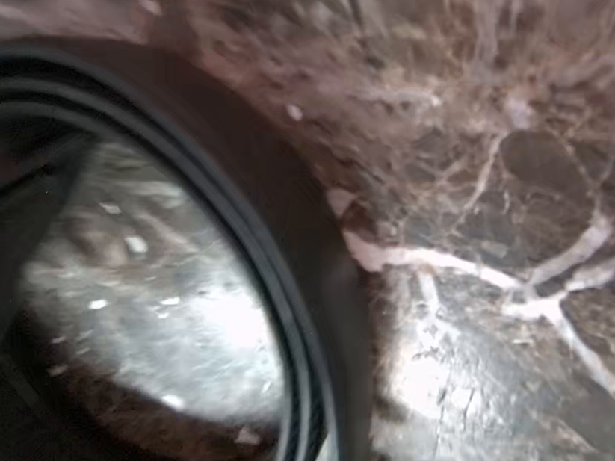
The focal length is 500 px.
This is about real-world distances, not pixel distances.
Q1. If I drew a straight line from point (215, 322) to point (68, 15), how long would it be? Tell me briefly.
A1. Going straight from point (215, 322) to point (68, 15) covers 95 millimetres.

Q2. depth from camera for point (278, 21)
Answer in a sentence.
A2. Seen from the camera, point (278, 21) lies at a depth of 132 millimetres.

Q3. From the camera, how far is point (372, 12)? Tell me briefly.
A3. The distance from the camera to point (372, 12) is 124 millimetres.

